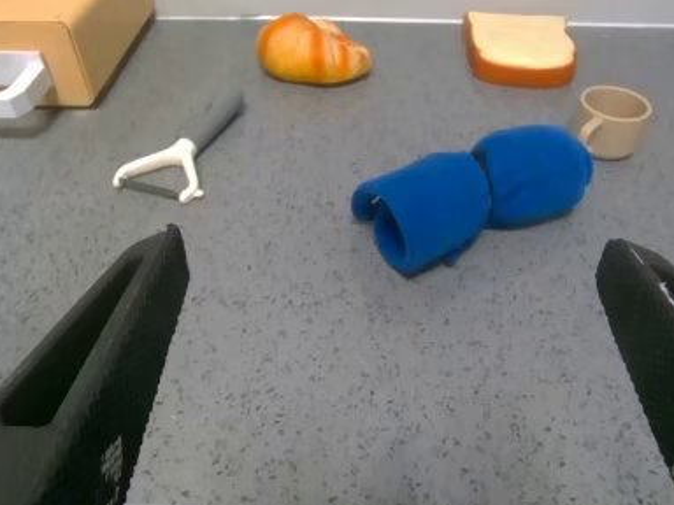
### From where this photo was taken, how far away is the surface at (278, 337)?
32.5 cm.

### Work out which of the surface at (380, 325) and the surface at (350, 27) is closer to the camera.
The surface at (380, 325).

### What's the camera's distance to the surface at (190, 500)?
25.7 cm.

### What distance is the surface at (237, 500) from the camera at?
25.6 cm.

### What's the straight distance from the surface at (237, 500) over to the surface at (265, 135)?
30.7 cm.

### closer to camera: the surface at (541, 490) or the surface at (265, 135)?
The surface at (541, 490).

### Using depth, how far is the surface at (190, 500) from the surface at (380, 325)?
13.8 cm.

